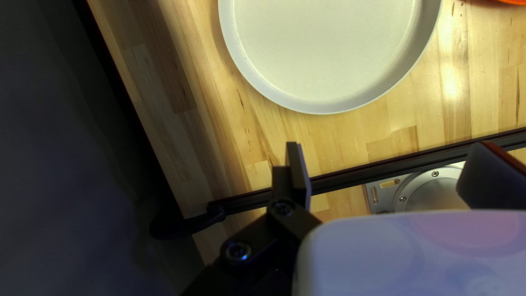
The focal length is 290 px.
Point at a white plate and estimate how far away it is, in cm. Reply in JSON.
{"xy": [323, 49], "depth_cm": 36.0}
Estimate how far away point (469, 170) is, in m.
0.144
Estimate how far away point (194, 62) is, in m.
0.374
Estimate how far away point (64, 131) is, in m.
0.391
